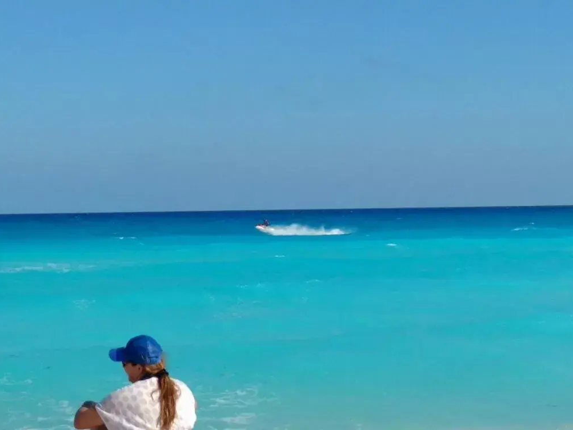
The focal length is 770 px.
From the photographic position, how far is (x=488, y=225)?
6263 centimetres

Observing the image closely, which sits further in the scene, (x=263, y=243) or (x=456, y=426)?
(x=263, y=243)

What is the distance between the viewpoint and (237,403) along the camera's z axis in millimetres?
8715

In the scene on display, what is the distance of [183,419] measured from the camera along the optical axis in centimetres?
343

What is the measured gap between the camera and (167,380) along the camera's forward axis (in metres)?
3.42

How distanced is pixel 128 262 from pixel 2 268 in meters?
4.53

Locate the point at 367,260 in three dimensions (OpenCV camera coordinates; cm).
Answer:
(314, 176, 2978)

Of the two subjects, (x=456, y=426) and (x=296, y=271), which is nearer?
(x=456, y=426)

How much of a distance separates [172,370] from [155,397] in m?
7.62

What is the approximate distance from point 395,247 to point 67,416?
98.6 feet

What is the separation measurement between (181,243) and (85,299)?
23.7 meters

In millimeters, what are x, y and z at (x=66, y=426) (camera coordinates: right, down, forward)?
(-2223, 2136, 7911)

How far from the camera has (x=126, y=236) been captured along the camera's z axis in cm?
5021

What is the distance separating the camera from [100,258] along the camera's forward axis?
3218 cm

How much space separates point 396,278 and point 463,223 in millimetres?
47866

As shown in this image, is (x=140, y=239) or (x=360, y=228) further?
(x=360, y=228)

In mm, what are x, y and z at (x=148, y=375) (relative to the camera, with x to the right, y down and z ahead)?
(-616, 714, 3471)

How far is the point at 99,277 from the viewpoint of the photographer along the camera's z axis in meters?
24.3

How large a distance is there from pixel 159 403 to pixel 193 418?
0.67 feet

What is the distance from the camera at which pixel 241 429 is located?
7.75 m

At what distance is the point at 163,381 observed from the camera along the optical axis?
3412mm

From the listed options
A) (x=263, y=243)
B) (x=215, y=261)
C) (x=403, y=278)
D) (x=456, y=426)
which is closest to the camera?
(x=456, y=426)

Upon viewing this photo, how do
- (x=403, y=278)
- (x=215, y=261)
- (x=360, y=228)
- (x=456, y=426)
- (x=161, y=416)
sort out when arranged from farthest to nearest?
(x=360, y=228) → (x=215, y=261) → (x=403, y=278) → (x=456, y=426) → (x=161, y=416)
